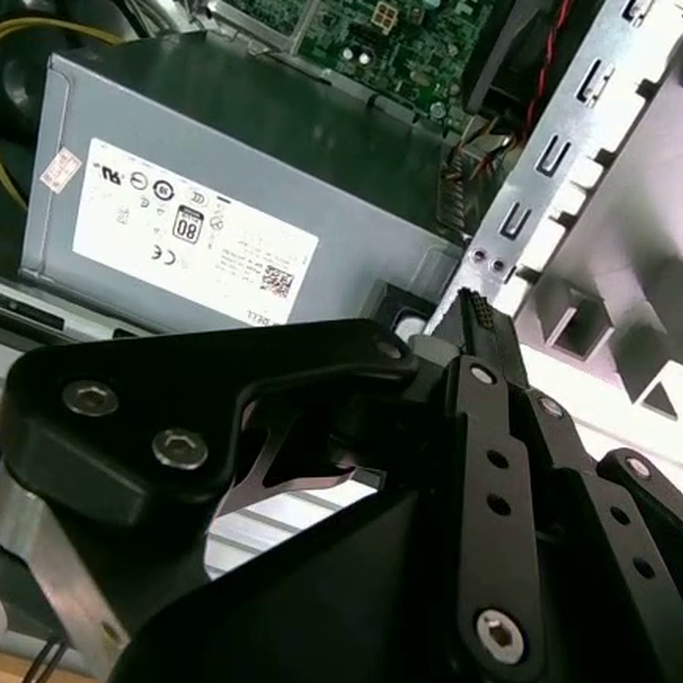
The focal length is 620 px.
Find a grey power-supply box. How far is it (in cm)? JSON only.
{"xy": [215, 189], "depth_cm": 20.3}
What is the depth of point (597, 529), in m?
0.091
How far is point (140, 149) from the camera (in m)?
0.197
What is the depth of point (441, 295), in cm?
21.3
